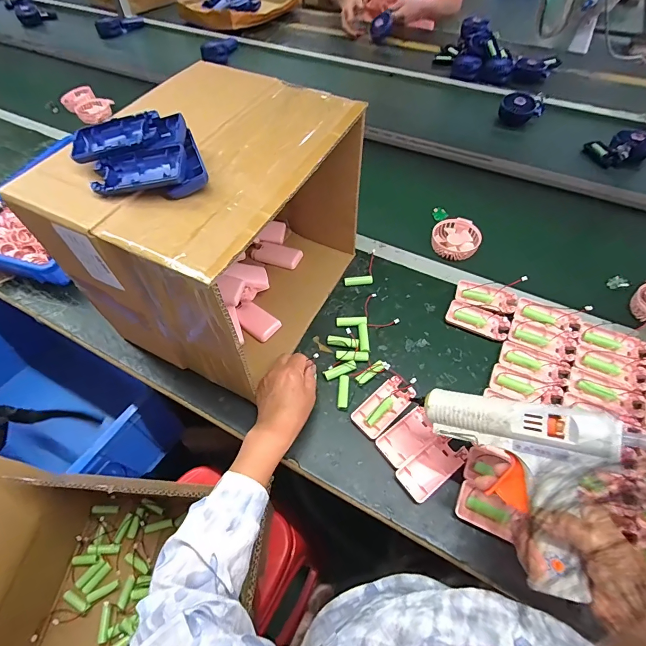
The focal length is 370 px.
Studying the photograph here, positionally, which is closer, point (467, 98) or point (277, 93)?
point (277, 93)

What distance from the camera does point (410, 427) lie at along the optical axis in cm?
50.7

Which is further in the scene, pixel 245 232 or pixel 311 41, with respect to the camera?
pixel 311 41

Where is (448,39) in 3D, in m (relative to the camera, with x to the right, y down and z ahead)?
(0.449, -1.016, 1.324)

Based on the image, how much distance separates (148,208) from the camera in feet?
1.206

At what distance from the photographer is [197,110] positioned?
446 millimetres

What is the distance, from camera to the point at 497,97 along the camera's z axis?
99.0cm

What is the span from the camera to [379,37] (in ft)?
4.180

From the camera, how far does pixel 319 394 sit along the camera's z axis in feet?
1.785

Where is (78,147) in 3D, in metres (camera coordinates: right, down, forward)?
(-0.256, -0.184, 0.387)

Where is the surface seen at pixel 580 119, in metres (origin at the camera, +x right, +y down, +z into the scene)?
(0.630, -0.497, 0.904)

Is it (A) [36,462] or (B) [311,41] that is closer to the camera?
(A) [36,462]

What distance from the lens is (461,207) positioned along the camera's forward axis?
3.314 feet

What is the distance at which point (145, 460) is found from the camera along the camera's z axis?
82.4cm

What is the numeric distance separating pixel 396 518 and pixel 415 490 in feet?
0.133

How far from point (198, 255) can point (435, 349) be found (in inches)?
15.54

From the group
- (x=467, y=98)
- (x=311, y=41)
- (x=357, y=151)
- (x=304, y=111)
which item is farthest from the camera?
(x=311, y=41)

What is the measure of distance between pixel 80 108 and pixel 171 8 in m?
0.758

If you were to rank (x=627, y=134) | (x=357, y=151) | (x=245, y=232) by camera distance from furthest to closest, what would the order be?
(x=627, y=134), (x=357, y=151), (x=245, y=232)

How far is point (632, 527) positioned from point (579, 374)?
0.642 ft

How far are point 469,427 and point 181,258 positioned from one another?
0.329 meters

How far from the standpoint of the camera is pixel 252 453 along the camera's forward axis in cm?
44.4

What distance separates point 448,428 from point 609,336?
367mm
